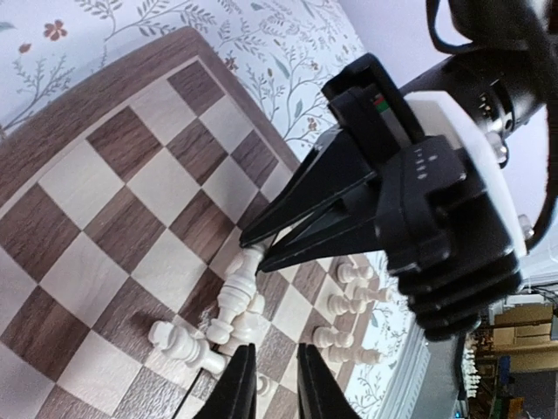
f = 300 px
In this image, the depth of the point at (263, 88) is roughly 9.9 inches.
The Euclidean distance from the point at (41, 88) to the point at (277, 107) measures 7.6 inches.
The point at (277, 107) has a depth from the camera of 10.2 inches.
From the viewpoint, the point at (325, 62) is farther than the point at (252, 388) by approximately 11.1 inches.
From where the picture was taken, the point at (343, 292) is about 9.3 inches away.
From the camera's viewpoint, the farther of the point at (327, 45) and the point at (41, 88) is the point at (327, 45).
